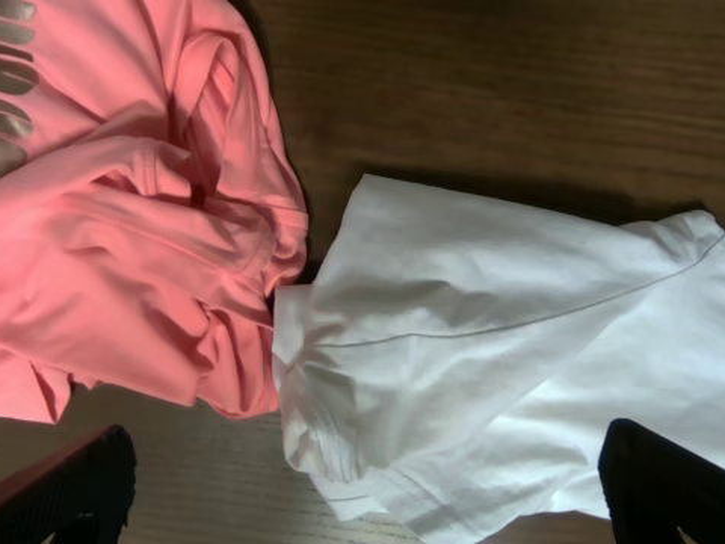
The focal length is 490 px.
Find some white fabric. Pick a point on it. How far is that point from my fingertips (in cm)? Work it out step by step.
Where the fingertips would meet: at (352, 446), depth ~ 9.5 cm
White fabric: at (502, 324), depth ~ 22.4 cm
Forward = object depth - fingertip depth = 22.4 - 9.5 = 12.9 cm
Right of the fingertips ~ 6.7 cm
Down from the fingertips ~ -1.0 cm
Total distance = sqrt(forward**2 + right**2 + down**2) = sqrt(12.9**2 + 6.7**2 + (-1.0)**2) = 14.6 cm
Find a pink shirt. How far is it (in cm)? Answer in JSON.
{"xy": [89, 216], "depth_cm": 21.1}
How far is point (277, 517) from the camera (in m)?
0.287
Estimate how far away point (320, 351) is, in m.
0.219
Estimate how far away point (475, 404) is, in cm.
22.6
